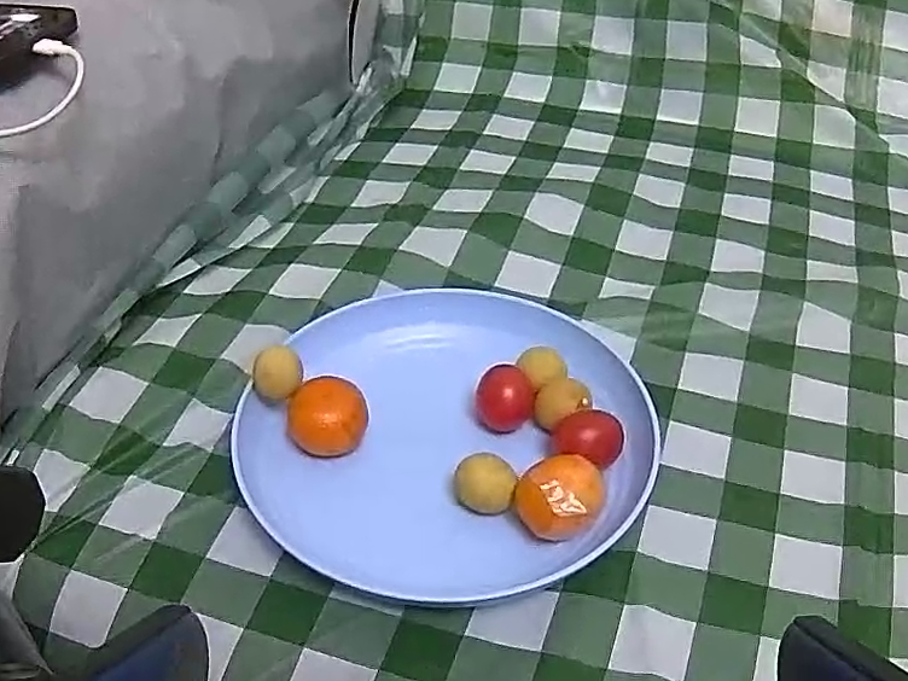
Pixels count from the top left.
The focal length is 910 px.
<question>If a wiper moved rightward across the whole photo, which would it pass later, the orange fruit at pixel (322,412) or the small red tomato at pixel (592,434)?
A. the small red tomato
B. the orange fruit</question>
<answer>A</answer>
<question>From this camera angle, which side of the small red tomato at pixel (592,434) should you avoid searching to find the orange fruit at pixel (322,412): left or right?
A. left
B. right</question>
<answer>B</answer>
